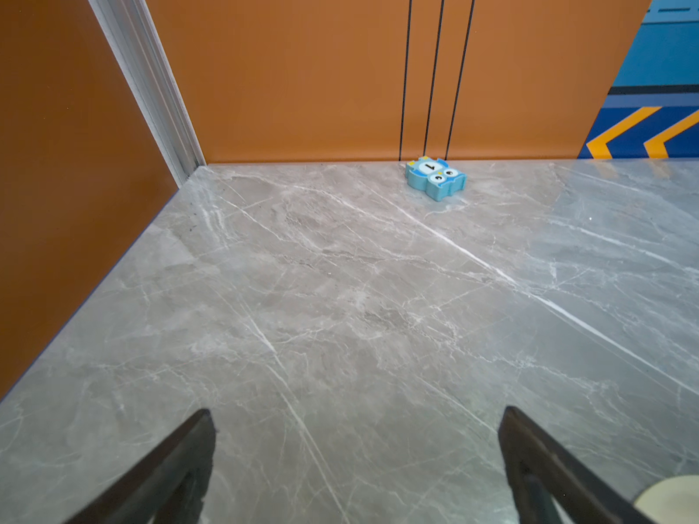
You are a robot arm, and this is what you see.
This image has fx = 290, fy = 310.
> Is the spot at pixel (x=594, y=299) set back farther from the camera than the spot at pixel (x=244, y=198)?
no
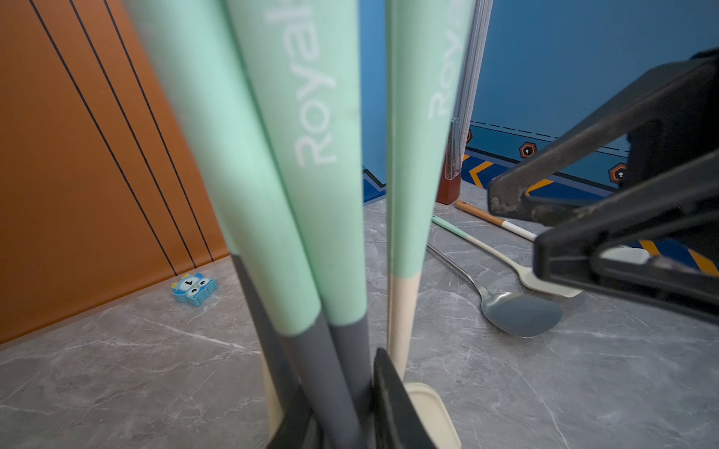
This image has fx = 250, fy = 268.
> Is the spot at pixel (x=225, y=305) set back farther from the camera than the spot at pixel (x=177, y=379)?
yes
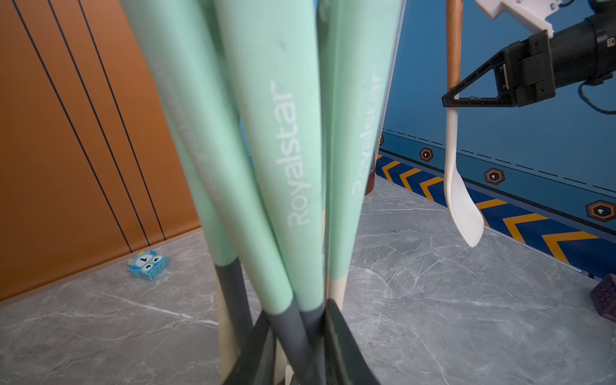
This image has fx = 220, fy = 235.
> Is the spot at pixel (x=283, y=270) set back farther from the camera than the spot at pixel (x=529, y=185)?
no
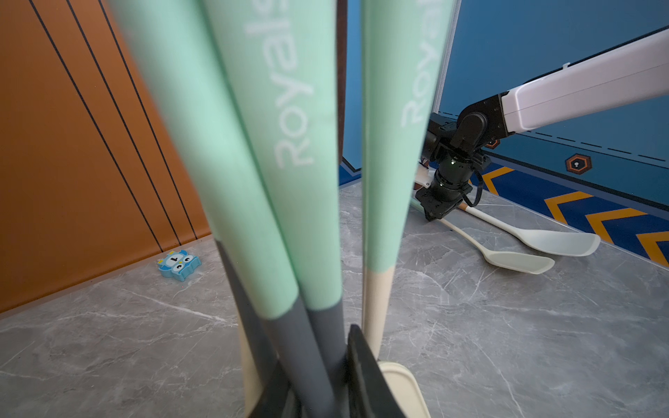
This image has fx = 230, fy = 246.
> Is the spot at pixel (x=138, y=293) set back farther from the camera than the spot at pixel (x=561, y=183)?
no
